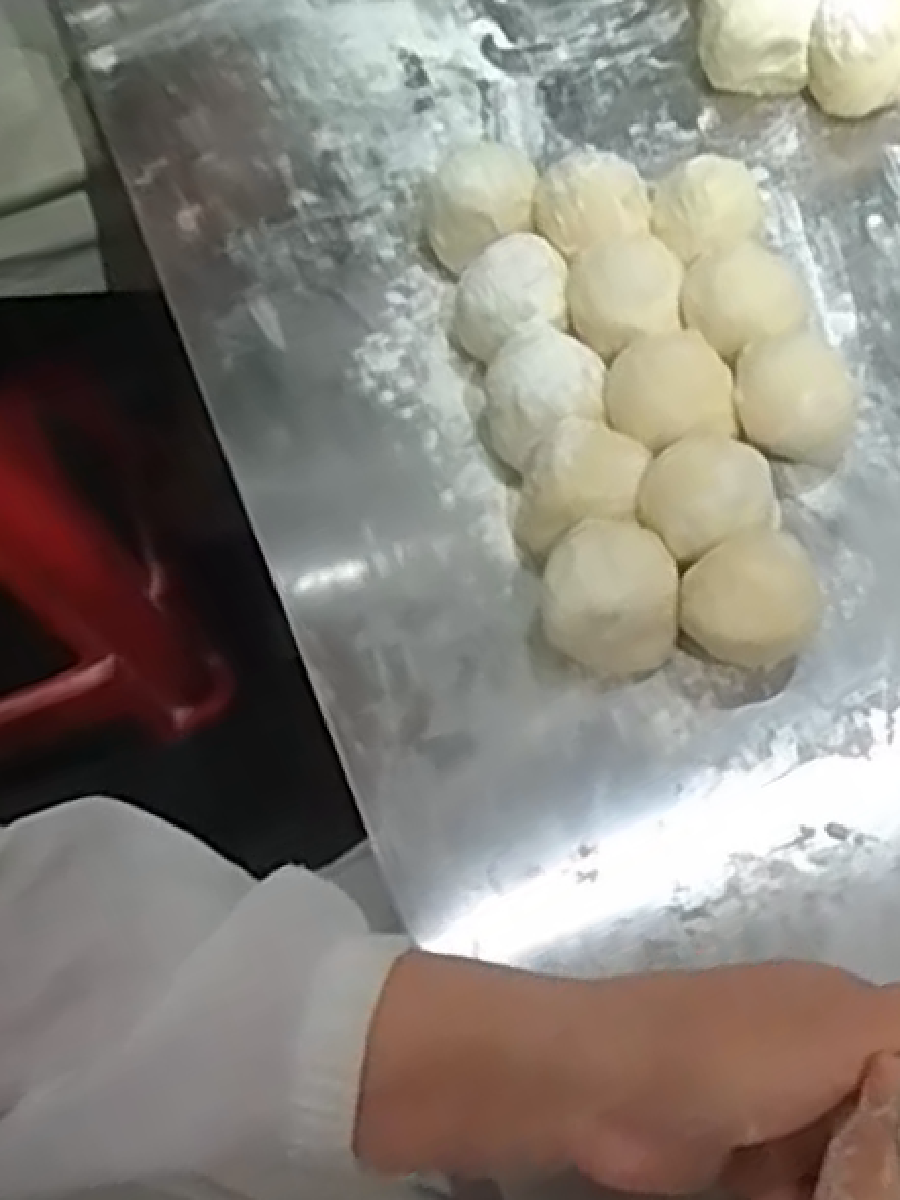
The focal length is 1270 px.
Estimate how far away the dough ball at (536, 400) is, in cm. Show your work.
Edge pixels: (527, 332), (526, 471)
True span ≈ 6.0 cm
Span in pixels = √((527 - 526)² + (471 - 332)²) = 139 px
Depth = focal length · true span / span in pixels = 1270 · 6.0 / 139 = 54.8 cm
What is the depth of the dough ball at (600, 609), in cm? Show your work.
Edge pixels: (609, 519), (609, 678)
True span ≈ 6.3 cm
Span in pixels = 678 - 519 = 159 px
Depth = focal length · true span / span in pixels = 1270 · 6.3 / 159 = 50.3 cm
